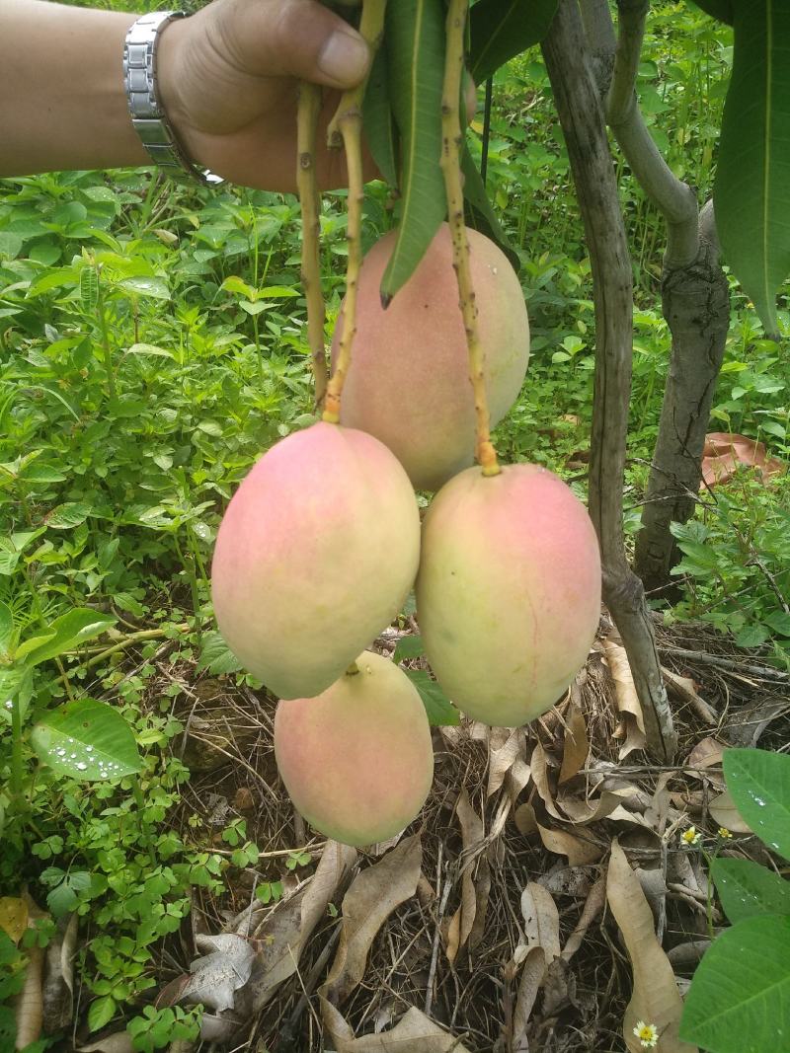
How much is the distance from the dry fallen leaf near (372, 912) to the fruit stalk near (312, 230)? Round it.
~54 cm
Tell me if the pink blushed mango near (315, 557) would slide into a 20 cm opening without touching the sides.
Yep
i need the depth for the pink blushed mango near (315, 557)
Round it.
~52 cm
